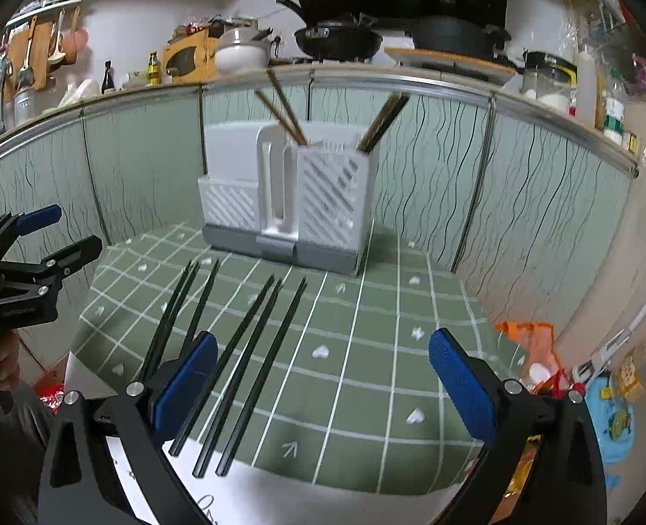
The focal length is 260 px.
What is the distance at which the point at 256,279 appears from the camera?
1.089ft

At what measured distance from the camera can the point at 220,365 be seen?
221 millimetres

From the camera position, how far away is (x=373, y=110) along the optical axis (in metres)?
0.539

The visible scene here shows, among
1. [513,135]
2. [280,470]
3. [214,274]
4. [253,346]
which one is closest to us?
[280,470]

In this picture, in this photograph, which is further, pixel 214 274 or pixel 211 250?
pixel 211 250

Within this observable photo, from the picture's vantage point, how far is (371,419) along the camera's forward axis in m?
0.190

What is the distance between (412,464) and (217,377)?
0.185 metres

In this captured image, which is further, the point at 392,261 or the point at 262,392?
the point at 392,261

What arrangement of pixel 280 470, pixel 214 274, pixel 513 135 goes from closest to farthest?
pixel 280 470
pixel 214 274
pixel 513 135

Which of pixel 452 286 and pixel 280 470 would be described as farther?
pixel 452 286

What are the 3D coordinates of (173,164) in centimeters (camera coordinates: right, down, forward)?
(-51.6, -34.0, 75.8)

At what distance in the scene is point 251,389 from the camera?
207mm

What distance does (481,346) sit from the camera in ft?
0.793

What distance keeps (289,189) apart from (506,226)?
508 millimetres

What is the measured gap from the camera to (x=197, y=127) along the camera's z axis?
78.4 centimetres

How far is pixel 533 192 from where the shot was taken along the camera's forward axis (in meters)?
0.432

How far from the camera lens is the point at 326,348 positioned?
250 mm

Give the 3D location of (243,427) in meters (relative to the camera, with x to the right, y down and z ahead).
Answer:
(-0.065, 0.134, 0.177)

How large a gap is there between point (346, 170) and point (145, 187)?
0.746m

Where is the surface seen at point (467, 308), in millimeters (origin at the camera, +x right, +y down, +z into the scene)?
(186, 59, 299)

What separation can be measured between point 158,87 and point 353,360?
2.982 ft

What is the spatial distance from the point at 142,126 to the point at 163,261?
1.881ft

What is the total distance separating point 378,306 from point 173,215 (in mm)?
835
